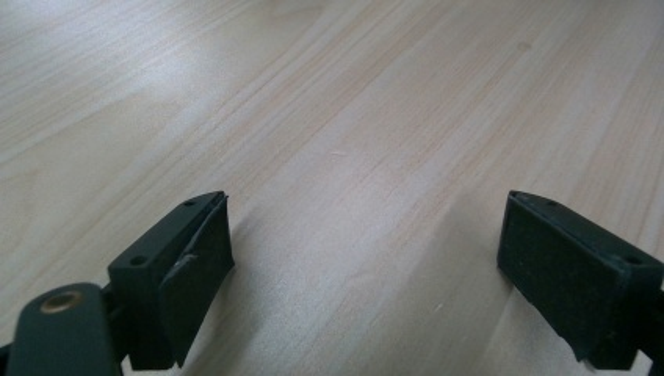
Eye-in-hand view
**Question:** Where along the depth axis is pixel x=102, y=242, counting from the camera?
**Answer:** around 10.8 centimetres

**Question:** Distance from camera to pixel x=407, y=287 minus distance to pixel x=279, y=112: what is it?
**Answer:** around -3.1 centimetres

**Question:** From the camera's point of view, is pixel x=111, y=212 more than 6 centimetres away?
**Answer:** yes

